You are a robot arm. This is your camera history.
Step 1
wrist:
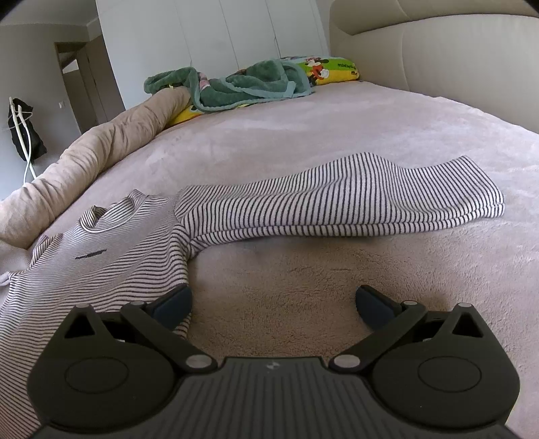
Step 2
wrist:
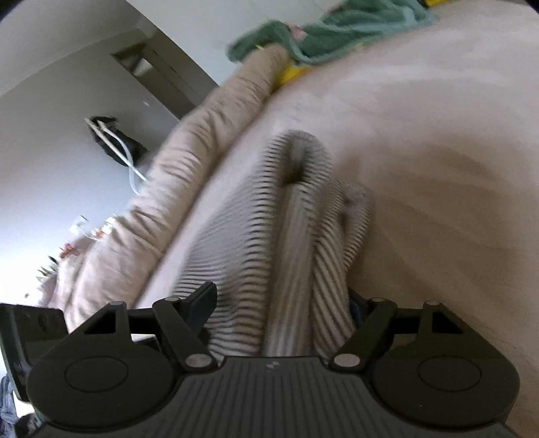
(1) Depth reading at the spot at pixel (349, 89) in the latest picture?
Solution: Depth: 0.441 metres.
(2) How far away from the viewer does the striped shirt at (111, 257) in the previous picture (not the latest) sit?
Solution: Close to 0.217 metres.
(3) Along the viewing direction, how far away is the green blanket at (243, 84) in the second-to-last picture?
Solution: I'd say 0.952 metres.
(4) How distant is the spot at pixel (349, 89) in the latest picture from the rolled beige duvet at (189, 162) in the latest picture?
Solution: Roughly 0.416 metres.
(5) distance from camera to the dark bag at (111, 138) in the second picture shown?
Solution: About 2.102 metres.
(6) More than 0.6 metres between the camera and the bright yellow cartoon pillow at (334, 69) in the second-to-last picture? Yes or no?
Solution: Yes
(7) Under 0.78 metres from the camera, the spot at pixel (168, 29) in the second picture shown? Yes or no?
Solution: No
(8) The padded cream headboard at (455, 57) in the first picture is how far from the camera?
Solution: The padded cream headboard at (455, 57) in the first picture sits about 0.425 metres away.
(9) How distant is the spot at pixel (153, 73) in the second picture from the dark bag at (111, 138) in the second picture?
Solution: Somewhere around 1.720 metres.
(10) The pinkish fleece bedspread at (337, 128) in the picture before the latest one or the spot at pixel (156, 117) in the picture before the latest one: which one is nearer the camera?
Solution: It looks like the pinkish fleece bedspread at (337, 128) in the picture before the latest one is nearer.
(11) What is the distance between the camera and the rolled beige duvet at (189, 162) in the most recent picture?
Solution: Roughly 0.597 metres.
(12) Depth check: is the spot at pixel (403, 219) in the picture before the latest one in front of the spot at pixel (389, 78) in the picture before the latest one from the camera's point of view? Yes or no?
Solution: Yes
